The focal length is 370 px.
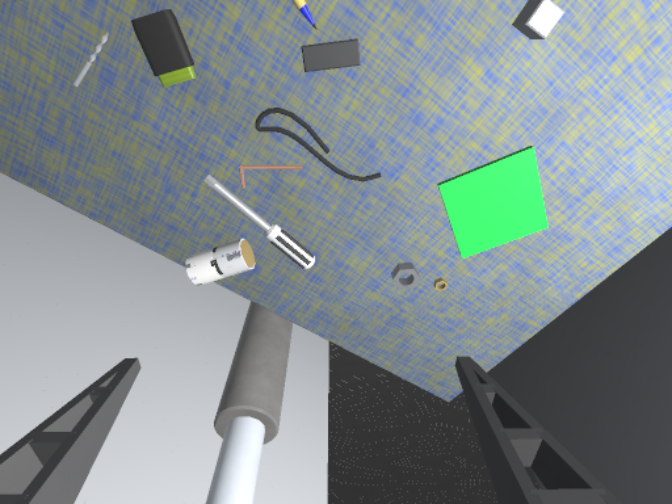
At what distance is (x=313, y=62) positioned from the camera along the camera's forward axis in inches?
11.44

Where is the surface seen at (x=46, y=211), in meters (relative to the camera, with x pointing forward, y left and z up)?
(0.764, 0.594, 0.082)

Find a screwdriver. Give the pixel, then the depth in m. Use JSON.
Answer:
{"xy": [268, 229], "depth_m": 0.370}

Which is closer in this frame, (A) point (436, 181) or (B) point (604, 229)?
(A) point (436, 181)

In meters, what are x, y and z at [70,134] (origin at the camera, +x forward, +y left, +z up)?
(0.336, 0.240, 0.106)

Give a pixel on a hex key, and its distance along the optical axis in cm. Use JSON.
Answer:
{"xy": [265, 167], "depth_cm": 35.0}

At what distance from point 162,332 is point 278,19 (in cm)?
61.3

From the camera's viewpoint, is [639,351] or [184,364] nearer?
[639,351]

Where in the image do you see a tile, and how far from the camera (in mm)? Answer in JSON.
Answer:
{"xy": [495, 202], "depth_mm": 367}

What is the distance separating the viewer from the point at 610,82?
0.32 metres

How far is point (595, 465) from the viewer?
0.48 metres

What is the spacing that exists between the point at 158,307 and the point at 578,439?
2.454 feet

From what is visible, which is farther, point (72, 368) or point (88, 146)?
point (72, 368)

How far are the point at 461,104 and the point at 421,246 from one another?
0.14 meters

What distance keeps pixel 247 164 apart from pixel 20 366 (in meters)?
0.48

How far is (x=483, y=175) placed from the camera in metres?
0.35

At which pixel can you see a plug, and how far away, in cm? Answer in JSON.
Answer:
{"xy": [164, 47], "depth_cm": 29.2}

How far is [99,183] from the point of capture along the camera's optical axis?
0.36 metres

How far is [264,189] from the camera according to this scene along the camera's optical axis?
1.194 feet

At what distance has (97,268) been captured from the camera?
2.417 feet

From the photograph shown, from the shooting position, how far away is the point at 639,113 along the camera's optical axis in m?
0.33

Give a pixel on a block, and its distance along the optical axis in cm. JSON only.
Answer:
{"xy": [331, 55], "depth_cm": 28.8}

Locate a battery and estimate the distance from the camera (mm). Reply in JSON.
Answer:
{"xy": [219, 261], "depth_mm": 368}
